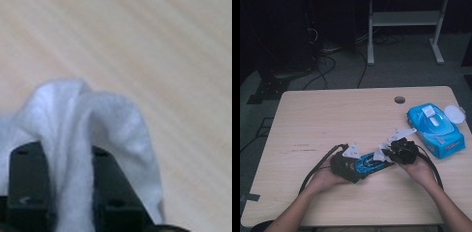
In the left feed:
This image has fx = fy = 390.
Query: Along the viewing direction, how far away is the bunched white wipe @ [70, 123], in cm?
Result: approx. 9.9 centimetres
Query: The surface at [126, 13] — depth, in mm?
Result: approx. 221 millimetres
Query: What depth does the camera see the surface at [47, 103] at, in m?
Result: approx. 0.103 metres
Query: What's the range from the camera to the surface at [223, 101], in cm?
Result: approx. 20.5 centimetres
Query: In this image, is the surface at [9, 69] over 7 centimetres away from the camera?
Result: yep
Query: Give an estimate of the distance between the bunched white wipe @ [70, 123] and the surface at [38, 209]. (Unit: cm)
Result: approx. 3.2 centimetres
